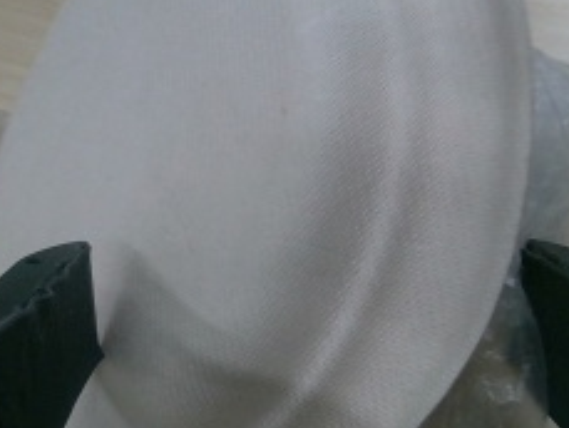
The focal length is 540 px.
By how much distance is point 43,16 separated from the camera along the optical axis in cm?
27.3

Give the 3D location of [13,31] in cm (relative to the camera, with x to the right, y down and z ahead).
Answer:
(-14.1, -9.5, 27.3)

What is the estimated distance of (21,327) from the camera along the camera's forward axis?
69 mm

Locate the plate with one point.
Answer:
[272,155]

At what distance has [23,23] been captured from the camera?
274mm

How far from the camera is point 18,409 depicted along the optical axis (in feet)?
0.221

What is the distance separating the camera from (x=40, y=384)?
2.89 inches

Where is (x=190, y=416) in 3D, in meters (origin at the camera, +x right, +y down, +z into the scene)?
(-0.016, 0.033, 0.087)

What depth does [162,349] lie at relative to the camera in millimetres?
93

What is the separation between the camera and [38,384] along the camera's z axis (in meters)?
0.073

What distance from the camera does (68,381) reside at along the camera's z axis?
3.24 inches
